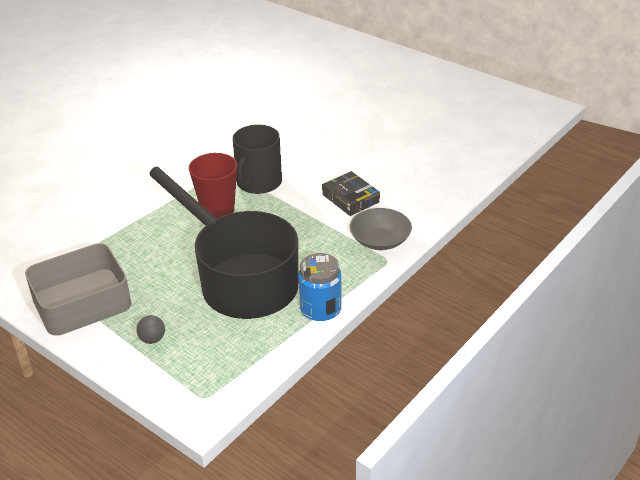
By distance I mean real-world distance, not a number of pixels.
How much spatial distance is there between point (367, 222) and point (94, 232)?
1.646ft

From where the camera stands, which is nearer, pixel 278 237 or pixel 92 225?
pixel 278 237

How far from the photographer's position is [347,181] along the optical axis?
1.769 metres

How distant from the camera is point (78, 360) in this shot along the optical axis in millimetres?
1453

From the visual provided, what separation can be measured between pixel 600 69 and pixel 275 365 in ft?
8.477

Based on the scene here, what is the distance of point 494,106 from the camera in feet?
6.640

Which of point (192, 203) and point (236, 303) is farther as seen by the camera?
point (192, 203)

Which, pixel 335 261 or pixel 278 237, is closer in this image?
pixel 335 261

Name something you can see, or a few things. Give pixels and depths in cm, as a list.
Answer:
- box (350,193): 173.9 cm
- ball (150,329): 144.9 cm

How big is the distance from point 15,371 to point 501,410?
1.823 m

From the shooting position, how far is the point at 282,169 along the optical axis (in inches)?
72.94

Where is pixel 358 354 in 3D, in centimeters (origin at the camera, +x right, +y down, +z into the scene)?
(11.4, 34.0, 275.3)

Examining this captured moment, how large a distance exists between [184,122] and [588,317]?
37.57 inches

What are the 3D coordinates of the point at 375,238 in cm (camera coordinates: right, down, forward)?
(10.0, -0.3, 166.8)

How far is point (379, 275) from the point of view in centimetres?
159.5

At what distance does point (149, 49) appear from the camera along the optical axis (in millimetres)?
2269

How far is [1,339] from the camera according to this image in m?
2.836

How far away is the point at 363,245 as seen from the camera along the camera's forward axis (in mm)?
1633
